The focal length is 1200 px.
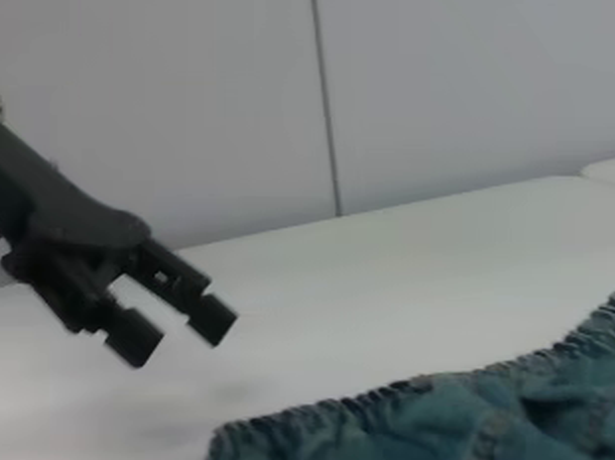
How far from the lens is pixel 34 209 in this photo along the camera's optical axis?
1.781ft

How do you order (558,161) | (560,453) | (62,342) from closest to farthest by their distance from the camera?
(560,453)
(62,342)
(558,161)

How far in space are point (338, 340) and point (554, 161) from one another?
397 millimetres

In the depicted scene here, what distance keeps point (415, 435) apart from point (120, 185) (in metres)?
0.422

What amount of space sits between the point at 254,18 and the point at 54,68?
0.151 meters

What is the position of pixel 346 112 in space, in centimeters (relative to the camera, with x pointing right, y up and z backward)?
(3.0, 9.2, -93.5)

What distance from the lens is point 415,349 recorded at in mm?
653

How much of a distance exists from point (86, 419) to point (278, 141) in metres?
0.359

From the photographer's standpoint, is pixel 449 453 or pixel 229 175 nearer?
pixel 449 453

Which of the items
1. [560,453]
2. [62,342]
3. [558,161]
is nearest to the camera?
[560,453]

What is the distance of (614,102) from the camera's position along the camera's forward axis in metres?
1.018

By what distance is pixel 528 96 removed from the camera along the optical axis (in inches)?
38.85

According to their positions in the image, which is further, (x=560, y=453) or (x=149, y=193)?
(x=149, y=193)

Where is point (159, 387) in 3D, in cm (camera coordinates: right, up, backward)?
(-8.0, -8.5, -64.8)

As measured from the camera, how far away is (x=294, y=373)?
0.642 metres

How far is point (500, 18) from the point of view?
958mm

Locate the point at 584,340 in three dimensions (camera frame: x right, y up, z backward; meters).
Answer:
(0.143, -0.057, -0.620)

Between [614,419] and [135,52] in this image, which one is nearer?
[614,419]

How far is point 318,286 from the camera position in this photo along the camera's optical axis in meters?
0.784

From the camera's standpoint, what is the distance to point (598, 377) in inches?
22.72

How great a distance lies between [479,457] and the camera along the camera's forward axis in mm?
509

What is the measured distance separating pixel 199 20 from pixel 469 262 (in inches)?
10.54

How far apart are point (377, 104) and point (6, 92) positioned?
0.928 ft
